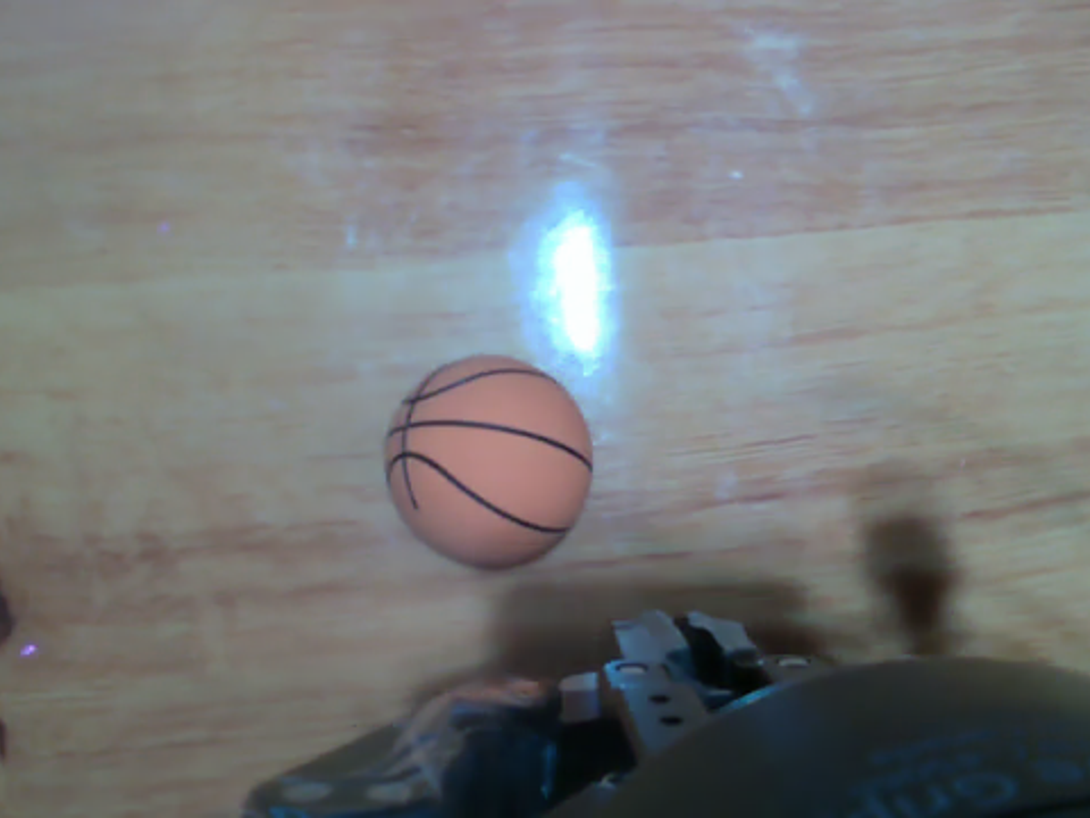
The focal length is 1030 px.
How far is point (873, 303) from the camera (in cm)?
32.6
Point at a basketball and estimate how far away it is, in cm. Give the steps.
Location: (491, 453)
Opposite edges: (489, 355), (489, 566)
Size in pixels = 566 - 355 = 211 px
Real size ~ 5.9 cm
Distance from the camera = focal length * real size / size in pixels = 1030 * 5.9 / 211 = 28.8 cm
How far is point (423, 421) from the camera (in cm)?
27.8
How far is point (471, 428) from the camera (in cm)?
27.4
